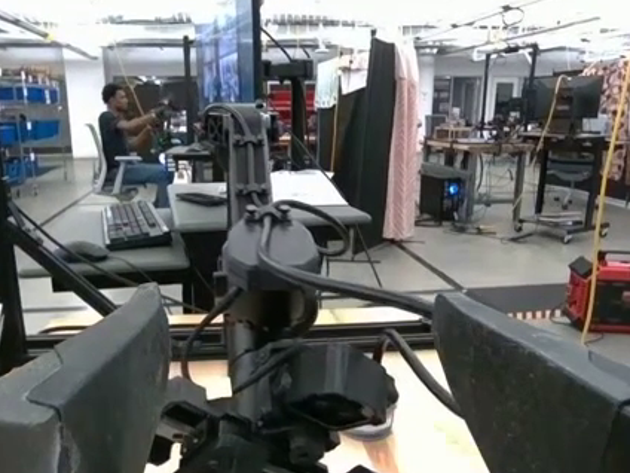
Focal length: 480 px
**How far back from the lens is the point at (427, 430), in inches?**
24.2 in

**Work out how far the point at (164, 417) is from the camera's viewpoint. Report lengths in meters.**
0.254 m

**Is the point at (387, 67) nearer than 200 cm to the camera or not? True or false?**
false

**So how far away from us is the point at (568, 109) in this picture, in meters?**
4.541 m

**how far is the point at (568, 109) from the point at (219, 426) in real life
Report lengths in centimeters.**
502.3 cm

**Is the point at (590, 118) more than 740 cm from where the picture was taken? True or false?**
false

